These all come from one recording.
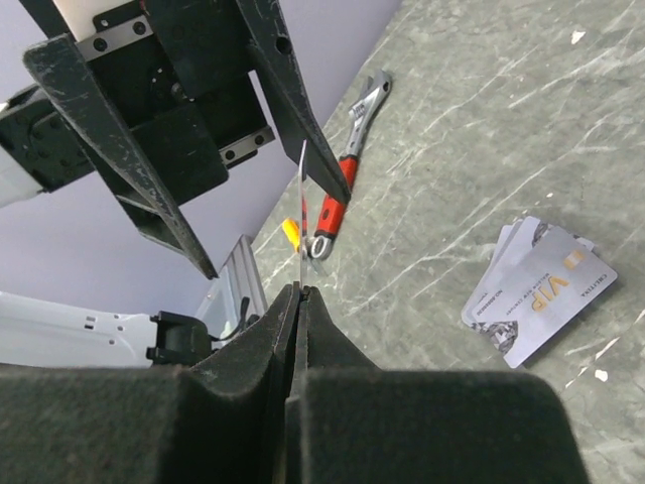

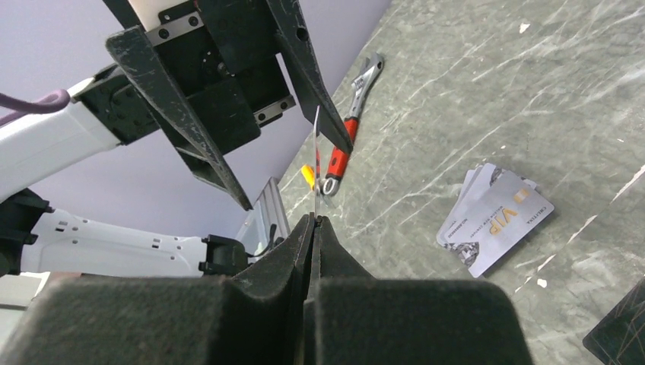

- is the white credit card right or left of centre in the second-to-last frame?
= right
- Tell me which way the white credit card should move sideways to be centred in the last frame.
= left
